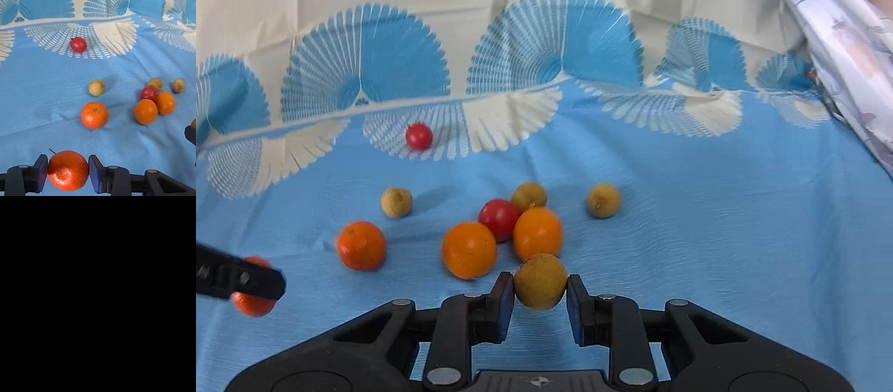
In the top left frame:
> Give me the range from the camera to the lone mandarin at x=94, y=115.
23.4cm
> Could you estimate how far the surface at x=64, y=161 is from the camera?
12.4cm
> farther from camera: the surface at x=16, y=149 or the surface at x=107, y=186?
the surface at x=16, y=149
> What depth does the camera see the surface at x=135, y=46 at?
38.3cm
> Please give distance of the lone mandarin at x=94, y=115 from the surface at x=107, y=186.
14.1cm
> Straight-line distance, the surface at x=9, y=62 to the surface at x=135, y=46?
26.2cm
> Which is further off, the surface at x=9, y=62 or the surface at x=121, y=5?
the surface at x=121, y=5
